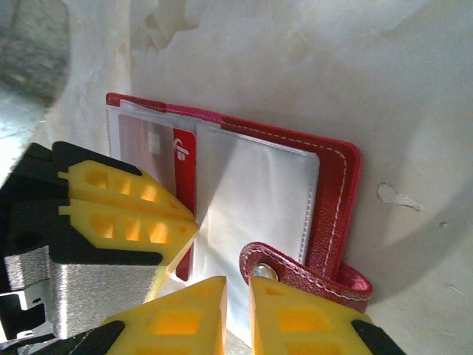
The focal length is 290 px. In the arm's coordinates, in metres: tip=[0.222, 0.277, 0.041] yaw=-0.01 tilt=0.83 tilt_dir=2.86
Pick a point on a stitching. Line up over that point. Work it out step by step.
Stitching: pixel (299, 271)
Where the gripper would land: (278, 266)
Error right in the picture ≈ 0.010 m
Error up in the picture ≈ 0.002 m
Picture right, in the arm's axes = (cos(yaw), sin(yaw)) = (cos(-0.01), sin(-0.01)) = (1.000, -0.010)
Picture up, in the arm's axes = (-sin(yaw), cos(yaw)) = (0.010, 1.000)
Move = error right · picture right + error up · picture up = 0.010 · (1.000, -0.010) + 0.002 · (0.010, 1.000) = (0.010, 0.002) m
New position = tip + move = (0.222, 0.277) + (0.010, 0.002) = (0.232, 0.279) m
Length of the move = √(0.010² + 0.002²) = 0.010 m
Lined up before the move (within 0.02 m)? 0.010 < 0.02, so yes
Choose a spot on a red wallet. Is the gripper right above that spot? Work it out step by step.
Red wallet: pixel (326, 276)
Where the gripper would land: (278, 266)
Error right in the picture ≈ 0.017 m
Error up in the picture ≈ 0.002 m
Picture right, in the arm's axes = (cos(yaw), sin(yaw)) = (cos(-0.01), sin(-0.01)) = (1.000, -0.010)
Picture up, in the arm's axes = (-sin(yaw), cos(yaw)) = (0.010, 1.000)
Move = error right · picture right + error up · picture up = 0.017 · (1.000, -0.010) + 0.002 · (0.010, 1.000) = (0.017, 0.002) m
New position = tip + move = (0.222, 0.277) + (0.017, 0.002) = (0.239, 0.279) m
Length of the move = √(0.017² + 0.002²) = 0.017 m
Lined up (within 0.02 m)? 0.017 < 0.02, so yes
